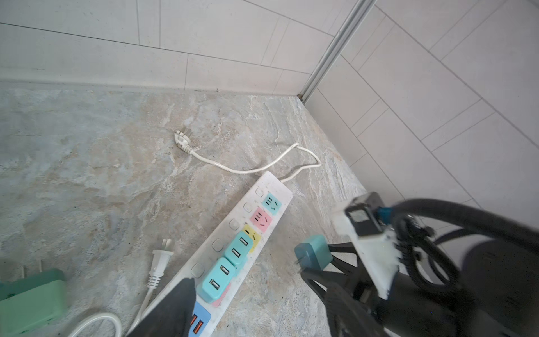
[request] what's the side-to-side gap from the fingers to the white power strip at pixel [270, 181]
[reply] right: 0.6in
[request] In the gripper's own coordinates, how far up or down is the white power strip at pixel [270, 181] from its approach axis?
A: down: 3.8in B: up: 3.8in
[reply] A
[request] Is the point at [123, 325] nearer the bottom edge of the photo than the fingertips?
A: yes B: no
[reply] A
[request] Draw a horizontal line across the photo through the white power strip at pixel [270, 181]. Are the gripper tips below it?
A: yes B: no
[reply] A
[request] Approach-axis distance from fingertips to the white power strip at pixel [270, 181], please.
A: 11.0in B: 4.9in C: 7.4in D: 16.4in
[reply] A
